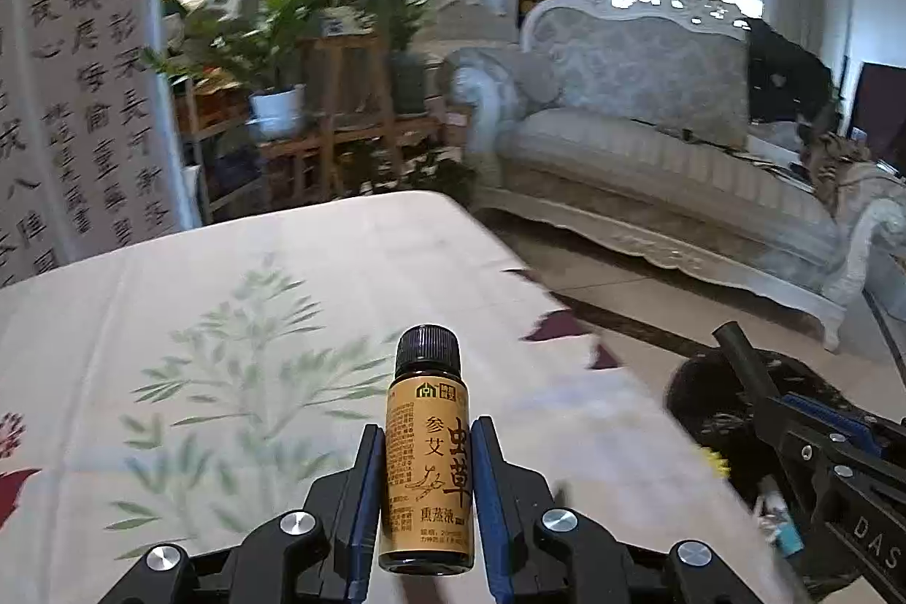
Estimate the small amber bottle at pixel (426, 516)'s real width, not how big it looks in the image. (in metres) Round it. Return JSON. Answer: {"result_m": 0.02}
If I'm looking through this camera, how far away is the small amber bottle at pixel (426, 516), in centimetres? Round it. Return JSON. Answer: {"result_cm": 10}
